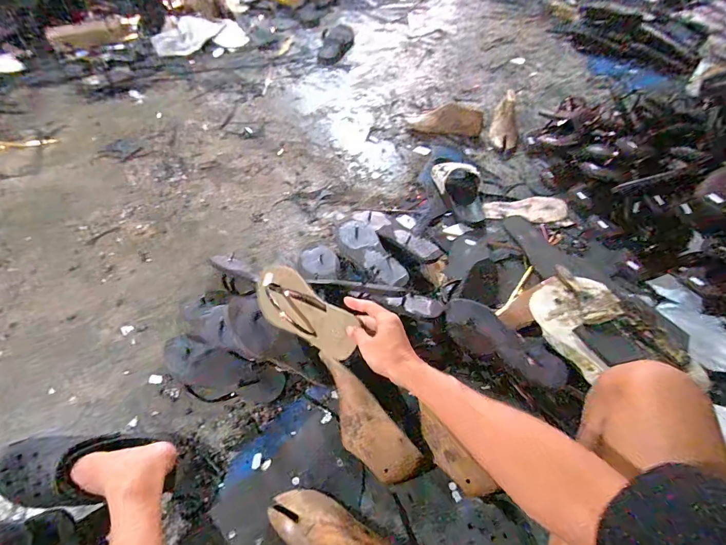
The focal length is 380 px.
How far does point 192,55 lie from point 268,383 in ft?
4.204

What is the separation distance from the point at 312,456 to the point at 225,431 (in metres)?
0.167

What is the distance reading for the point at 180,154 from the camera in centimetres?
112.2

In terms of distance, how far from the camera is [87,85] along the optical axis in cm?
127.4

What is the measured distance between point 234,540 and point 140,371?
367mm

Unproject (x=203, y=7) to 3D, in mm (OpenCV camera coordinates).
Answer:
(-636, -1054, 1496)

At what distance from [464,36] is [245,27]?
87.2 cm

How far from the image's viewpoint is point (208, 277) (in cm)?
85.4

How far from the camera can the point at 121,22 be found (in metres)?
1.409

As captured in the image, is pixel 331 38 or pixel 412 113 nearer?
pixel 412 113

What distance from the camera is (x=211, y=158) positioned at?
3.660ft

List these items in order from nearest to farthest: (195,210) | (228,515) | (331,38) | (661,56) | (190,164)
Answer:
(228,515)
(195,210)
(190,164)
(661,56)
(331,38)

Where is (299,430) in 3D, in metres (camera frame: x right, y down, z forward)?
(-0.114, 0.282, 0.669)

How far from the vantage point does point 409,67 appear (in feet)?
4.493

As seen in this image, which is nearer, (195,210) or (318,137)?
(195,210)

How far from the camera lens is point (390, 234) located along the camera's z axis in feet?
2.826

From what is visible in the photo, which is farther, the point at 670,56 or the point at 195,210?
the point at 670,56

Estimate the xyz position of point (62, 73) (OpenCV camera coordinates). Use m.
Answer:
(-1.024, -0.678, 1.277)

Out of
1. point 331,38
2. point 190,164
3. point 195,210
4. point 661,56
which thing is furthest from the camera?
point 331,38

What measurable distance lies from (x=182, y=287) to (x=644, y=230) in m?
1.050

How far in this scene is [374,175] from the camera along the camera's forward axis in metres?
1.058

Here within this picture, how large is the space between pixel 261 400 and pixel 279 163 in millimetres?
695

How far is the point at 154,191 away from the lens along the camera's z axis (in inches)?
39.99
